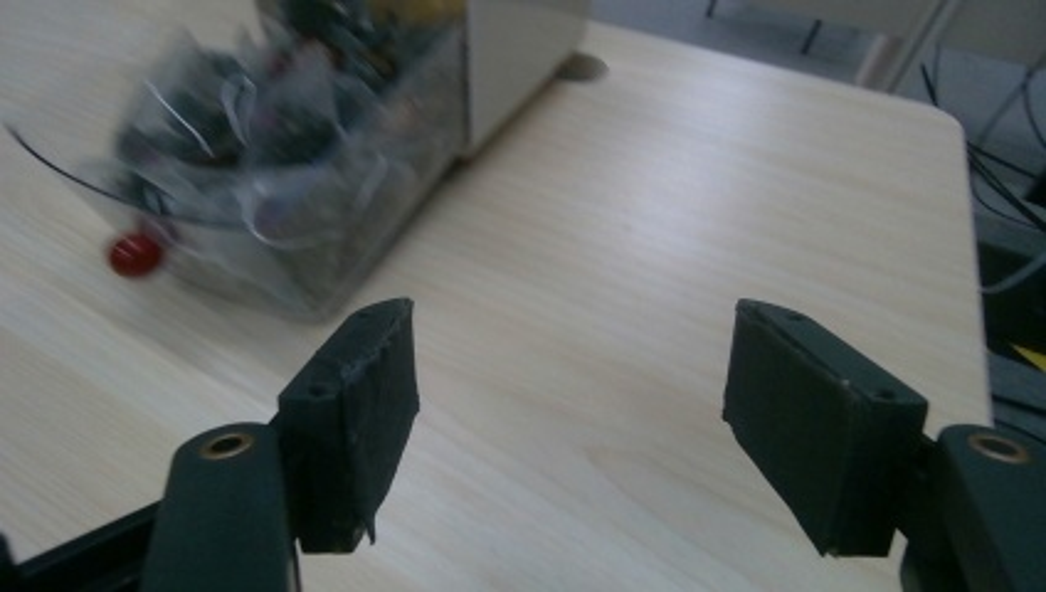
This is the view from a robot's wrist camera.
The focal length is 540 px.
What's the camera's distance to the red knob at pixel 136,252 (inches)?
~7.4 inches
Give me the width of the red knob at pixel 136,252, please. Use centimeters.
~1.6 centimeters
